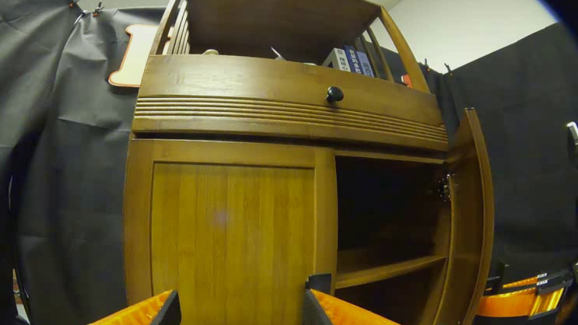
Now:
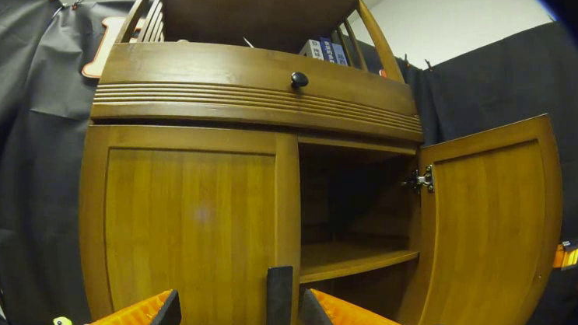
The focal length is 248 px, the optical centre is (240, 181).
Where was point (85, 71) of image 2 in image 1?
[112, 79]
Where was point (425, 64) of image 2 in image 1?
[444, 69]
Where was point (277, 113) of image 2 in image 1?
[315, 128]
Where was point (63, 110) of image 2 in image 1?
[91, 119]
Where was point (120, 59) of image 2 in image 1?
[157, 72]
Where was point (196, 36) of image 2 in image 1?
[223, 45]
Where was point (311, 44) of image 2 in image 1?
[336, 53]
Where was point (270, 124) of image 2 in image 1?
[309, 138]
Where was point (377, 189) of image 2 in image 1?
[404, 197]
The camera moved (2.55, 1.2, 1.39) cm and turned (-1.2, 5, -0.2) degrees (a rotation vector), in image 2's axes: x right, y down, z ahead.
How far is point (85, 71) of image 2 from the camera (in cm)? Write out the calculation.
In image 1: (112, 79)
Lens distortion: too large to triangulate
Depth ≈ 62.9 cm
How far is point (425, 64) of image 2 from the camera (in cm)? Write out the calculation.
In image 1: (444, 69)
Lens distortion: too large to triangulate
Depth ≈ 98.4 cm
